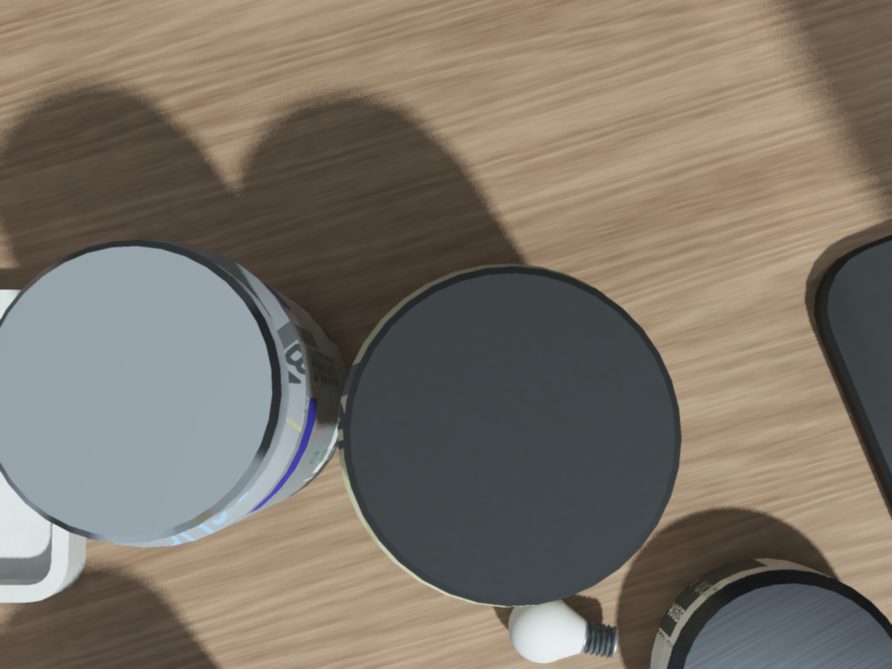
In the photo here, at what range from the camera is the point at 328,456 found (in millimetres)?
349

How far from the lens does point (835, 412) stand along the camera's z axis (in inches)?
14.44

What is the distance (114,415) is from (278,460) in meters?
0.04

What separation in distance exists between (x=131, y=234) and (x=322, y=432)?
0.13 m

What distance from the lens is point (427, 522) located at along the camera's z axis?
232 mm

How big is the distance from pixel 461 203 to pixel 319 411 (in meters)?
0.12

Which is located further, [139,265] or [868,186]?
[868,186]

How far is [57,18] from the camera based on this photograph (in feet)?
1.26

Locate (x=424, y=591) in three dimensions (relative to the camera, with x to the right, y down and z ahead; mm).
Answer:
(-8, 96, 363)

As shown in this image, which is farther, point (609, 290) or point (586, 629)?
point (609, 290)

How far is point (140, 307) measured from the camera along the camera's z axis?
0.24 metres

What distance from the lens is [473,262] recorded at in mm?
373

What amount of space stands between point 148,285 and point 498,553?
4.28 inches

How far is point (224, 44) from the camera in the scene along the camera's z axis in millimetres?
382

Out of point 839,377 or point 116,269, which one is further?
point 839,377

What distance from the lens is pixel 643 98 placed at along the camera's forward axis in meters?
0.38

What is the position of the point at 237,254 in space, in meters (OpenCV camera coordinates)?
(-0.081, -0.031, 0.375)

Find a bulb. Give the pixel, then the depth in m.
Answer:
(558, 633), 0.339 m
